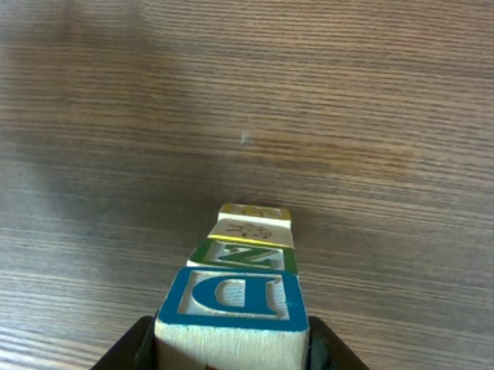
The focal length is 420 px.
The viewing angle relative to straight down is 7°.
